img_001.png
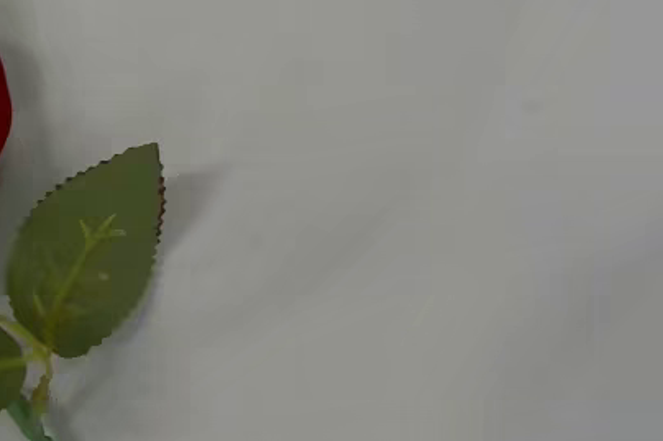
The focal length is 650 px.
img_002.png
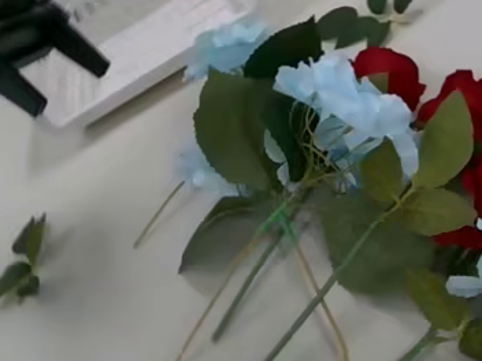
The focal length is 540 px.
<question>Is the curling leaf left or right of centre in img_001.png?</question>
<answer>left</answer>
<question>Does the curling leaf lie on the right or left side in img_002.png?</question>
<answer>right</answer>
